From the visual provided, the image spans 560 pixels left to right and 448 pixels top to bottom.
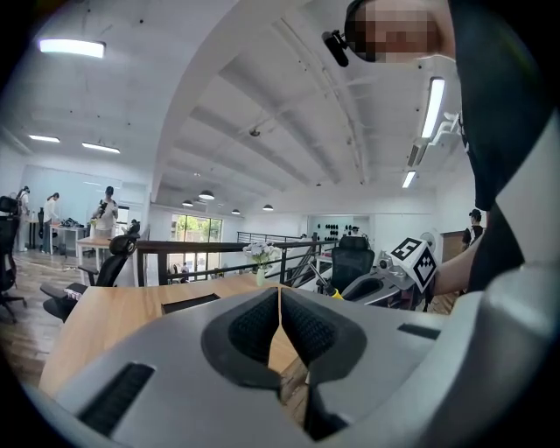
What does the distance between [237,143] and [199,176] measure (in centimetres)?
256.0

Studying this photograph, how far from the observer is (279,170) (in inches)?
193.33

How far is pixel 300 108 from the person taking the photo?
215.1 centimetres

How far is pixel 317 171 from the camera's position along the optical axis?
4.864 m

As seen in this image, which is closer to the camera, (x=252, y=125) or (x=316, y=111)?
(x=316, y=111)

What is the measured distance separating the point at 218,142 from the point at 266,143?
1411 mm

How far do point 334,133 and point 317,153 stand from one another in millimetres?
1028

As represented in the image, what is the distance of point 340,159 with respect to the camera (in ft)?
12.431

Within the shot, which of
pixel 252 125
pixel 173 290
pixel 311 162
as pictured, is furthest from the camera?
pixel 311 162

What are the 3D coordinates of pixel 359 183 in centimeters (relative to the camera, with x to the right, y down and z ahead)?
(337.5, -169.9, 498.4)

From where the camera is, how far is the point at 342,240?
159.9 cm

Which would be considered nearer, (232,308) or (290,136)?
(232,308)

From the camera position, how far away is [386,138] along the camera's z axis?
2.330 m

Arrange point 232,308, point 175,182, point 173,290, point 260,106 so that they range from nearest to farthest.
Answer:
point 232,308
point 173,290
point 260,106
point 175,182

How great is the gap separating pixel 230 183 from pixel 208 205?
67.32 inches

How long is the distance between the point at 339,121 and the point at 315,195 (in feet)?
12.478

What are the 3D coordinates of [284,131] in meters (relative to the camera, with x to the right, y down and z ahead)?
(0.137, -2.345, 2.981)

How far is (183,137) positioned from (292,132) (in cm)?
303.8

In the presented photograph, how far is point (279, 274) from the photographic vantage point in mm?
1709

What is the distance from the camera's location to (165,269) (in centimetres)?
71.1

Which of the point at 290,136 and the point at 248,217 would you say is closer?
the point at 290,136

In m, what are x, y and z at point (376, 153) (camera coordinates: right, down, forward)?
(2.749, -1.978, 2.988)

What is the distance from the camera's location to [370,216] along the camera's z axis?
478.0 centimetres
